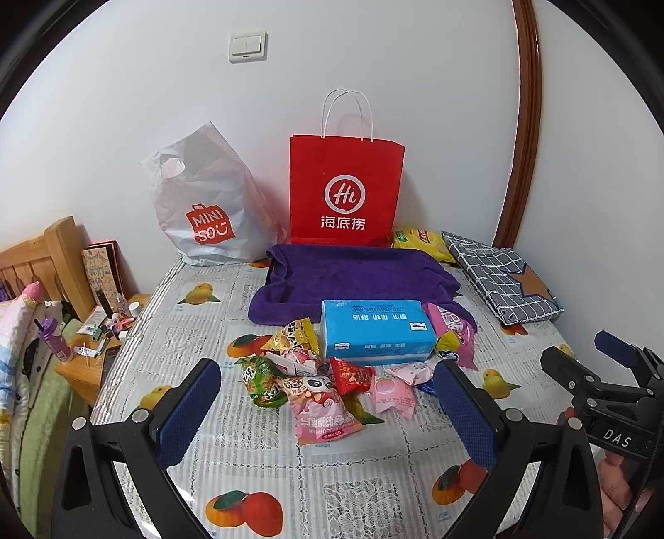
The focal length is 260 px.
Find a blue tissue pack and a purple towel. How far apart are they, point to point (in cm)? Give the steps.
Blue tissue pack: at (363, 332), depth ≈ 32.3 cm
Purple towel: at (305, 275), depth ≈ 51.6 cm
Offset across the image ≈ 12.2 cm
Depth offset = 51.6 - 32.3 = 19.3 cm
Distance = √(offset across the image² + depth offset²) = √(12.2² + 19.3²) = 22.8 cm
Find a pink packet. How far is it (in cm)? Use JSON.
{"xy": [388, 392], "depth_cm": 28.2}
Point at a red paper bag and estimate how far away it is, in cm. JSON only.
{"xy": [344, 180], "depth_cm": 48.0}
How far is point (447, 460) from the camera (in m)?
0.23
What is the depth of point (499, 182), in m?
0.62
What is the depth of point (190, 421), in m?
0.07
